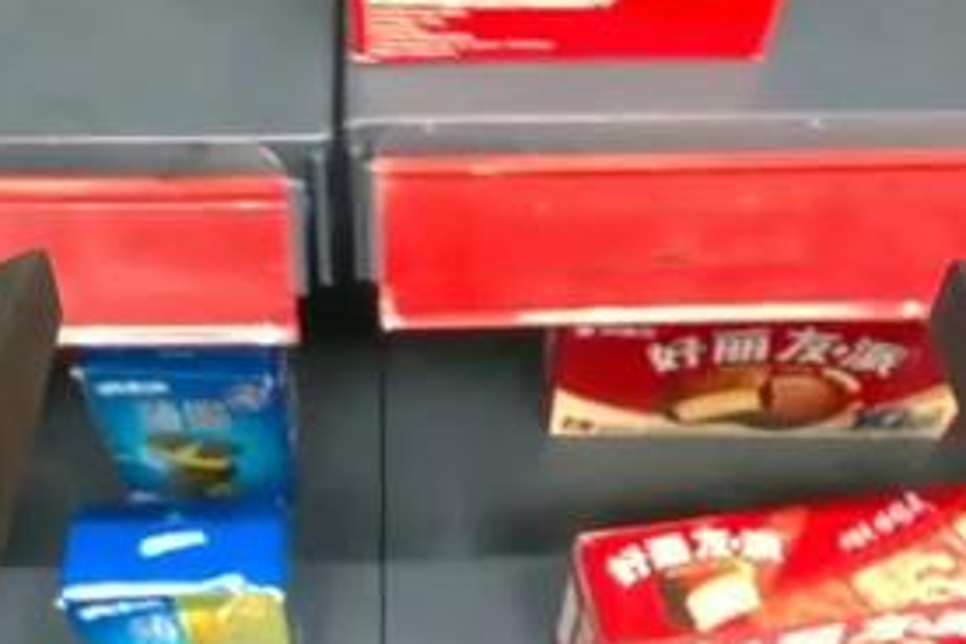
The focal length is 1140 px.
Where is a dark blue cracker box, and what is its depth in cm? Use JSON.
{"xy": [190, 404], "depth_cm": 53.5}
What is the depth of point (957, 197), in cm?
24.2
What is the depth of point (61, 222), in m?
0.243
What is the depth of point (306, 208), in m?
0.248
